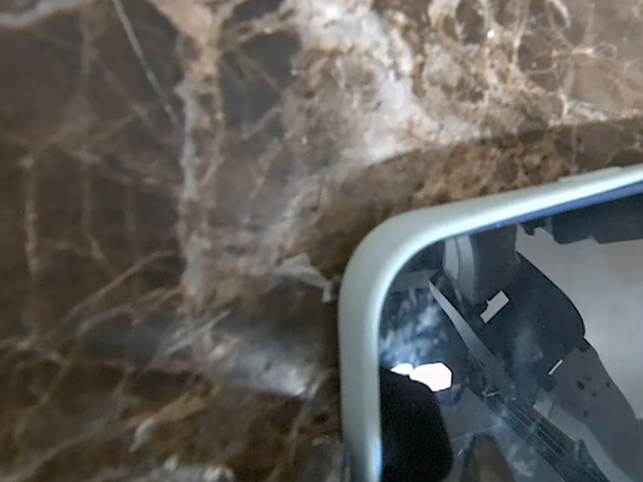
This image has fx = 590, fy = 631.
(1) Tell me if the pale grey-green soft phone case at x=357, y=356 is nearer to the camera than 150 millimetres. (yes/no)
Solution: Yes
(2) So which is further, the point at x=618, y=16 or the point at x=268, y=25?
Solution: I'd go with the point at x=618, y=16.
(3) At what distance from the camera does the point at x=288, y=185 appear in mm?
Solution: I'd say 93 millimetres.
